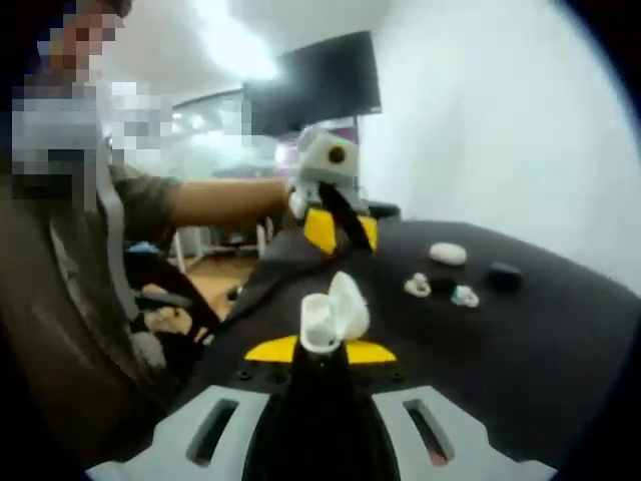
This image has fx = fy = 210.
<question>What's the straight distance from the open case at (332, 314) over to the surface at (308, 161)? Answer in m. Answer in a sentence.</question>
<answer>Going straight from the open case at (332, 314) to the surface at (308, 161) covers 0.2m.</answer>
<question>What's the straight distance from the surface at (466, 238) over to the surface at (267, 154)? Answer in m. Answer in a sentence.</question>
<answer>Going straight from the surface at (466, 238) to the surface at (267, 154) covers 2.7m.</answer>
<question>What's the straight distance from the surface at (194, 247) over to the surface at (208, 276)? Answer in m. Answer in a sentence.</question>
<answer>Going straight from the surface at (194, 247) to the surface at (208, 276) covers 0.8m.</answer>
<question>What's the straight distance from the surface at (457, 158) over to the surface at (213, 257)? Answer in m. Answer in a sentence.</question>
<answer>Going straight from the surface at (457, 158) to the surface at (213, 257) covers 3.2m.</answer>
